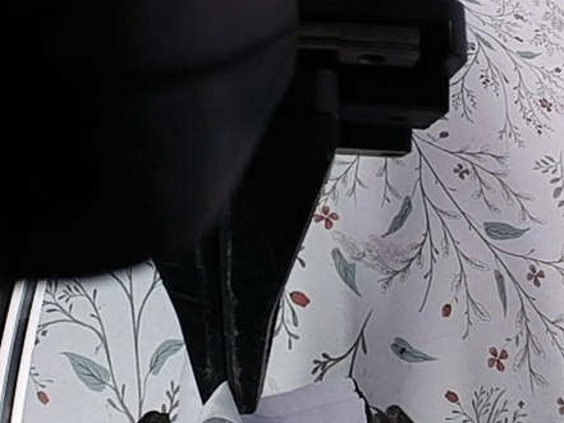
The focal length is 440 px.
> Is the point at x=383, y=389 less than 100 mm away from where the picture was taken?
no
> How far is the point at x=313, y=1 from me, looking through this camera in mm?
78 mm
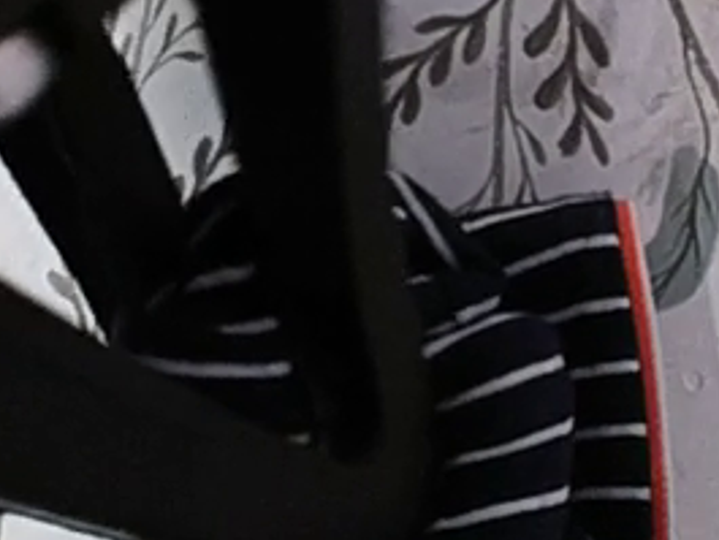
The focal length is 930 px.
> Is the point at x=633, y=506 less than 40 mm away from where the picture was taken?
no
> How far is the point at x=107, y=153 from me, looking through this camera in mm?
93 mm
